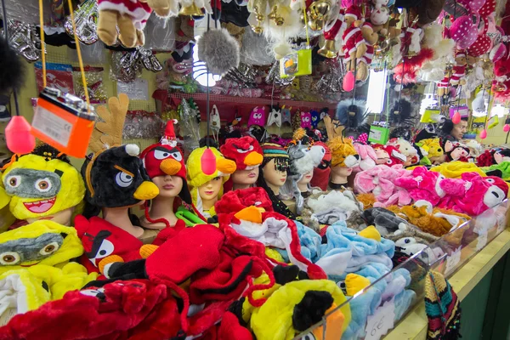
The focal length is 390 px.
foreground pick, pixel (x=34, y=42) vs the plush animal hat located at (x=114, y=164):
plush animal hat located at (x=114, y=164)
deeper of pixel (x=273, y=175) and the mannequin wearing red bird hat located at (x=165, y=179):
pixel (x=273, y=175)
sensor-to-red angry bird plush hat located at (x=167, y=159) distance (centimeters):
161
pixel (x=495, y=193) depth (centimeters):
192
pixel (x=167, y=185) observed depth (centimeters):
164
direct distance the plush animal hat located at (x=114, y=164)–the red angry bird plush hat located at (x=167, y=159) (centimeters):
24
